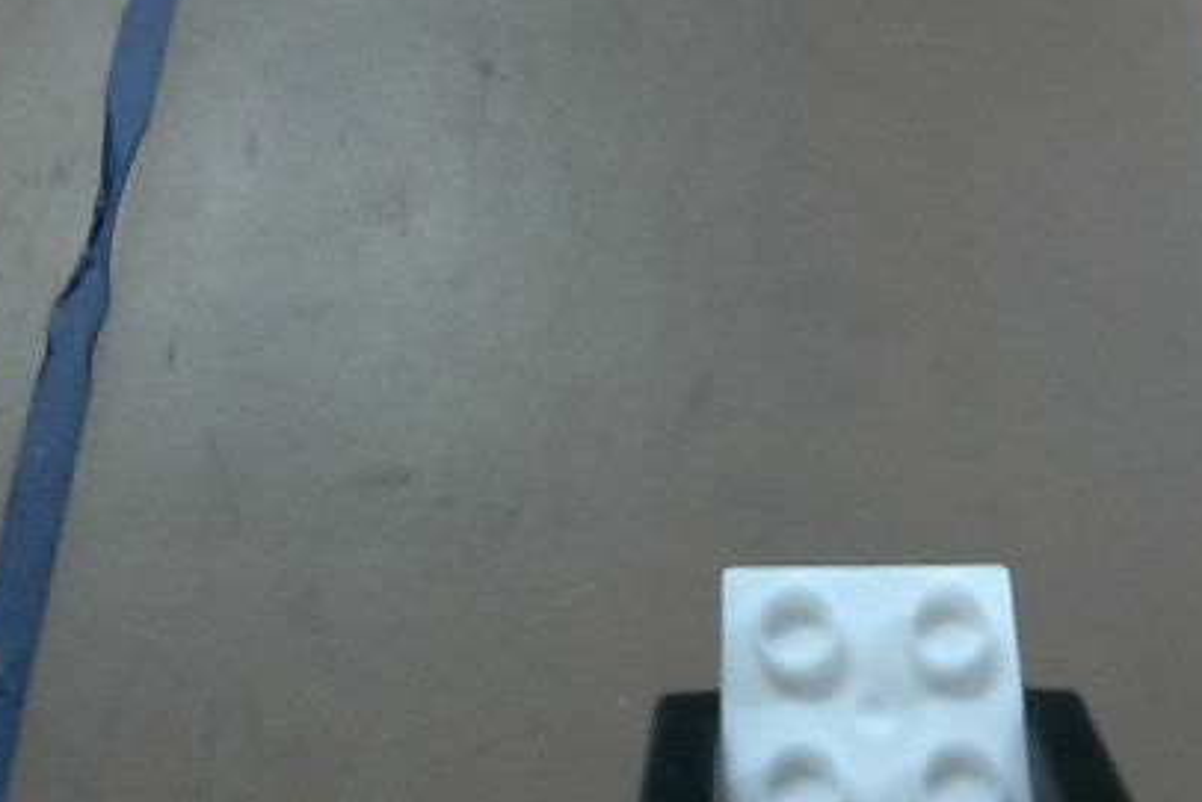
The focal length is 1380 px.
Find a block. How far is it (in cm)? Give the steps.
Pixel: (874, 765)
Edges: (723, 725), (1022, 725)
Size in the image = 1022 - 723 = 299 px
Real size ≈ 3.1 cm
Depth = focal length · real size / size in the image = 1380 · 3.1 / 299 = 14.3 cm
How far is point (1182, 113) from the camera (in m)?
0.302
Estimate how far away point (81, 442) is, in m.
0.246
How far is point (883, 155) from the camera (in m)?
0.290
